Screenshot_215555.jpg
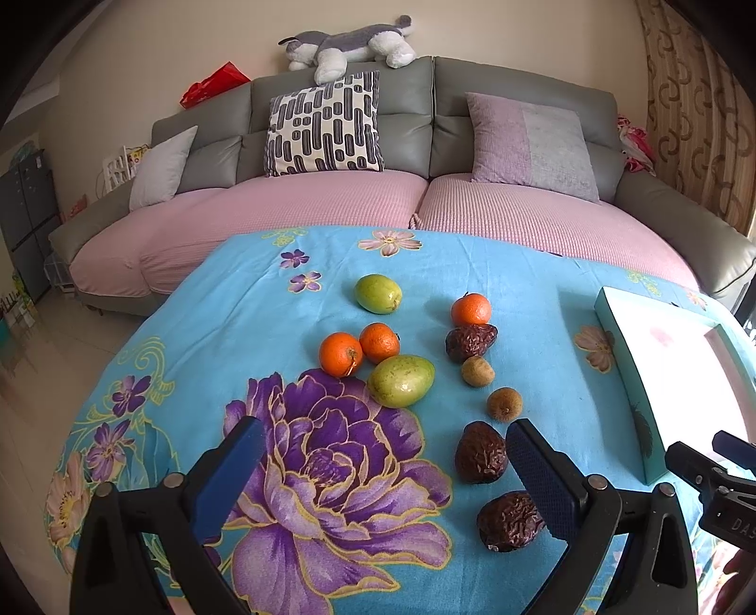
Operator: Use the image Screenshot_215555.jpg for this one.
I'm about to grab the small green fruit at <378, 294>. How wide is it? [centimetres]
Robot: 4.8
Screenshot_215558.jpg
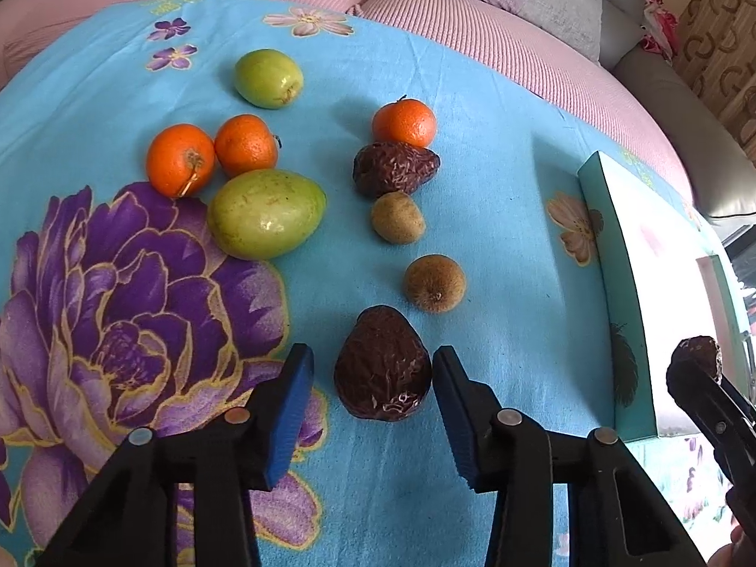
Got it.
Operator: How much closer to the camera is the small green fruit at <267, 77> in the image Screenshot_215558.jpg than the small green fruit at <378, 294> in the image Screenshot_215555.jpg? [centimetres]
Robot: 10.6
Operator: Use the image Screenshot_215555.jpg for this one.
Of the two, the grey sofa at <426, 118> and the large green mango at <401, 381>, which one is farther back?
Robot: grey sofa
